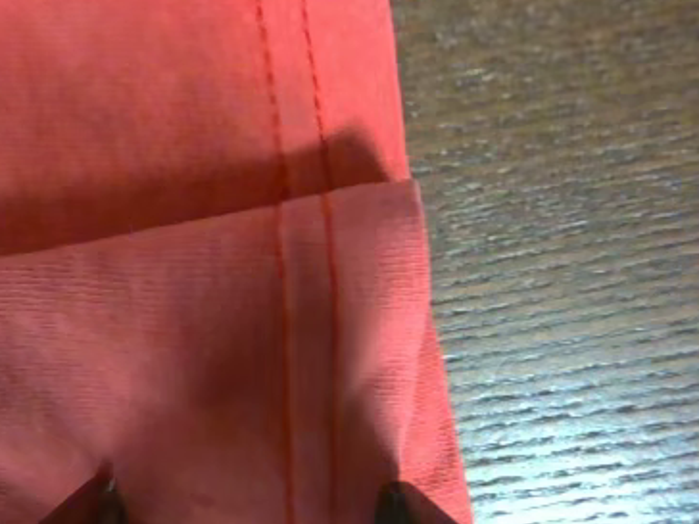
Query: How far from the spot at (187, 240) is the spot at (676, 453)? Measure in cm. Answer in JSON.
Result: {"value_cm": 8.6}
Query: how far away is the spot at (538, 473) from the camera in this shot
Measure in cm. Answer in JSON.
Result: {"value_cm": 10.6}
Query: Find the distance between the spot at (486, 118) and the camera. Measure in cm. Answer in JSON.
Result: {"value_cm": 9.8}
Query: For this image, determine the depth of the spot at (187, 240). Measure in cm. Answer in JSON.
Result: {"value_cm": 8.4}
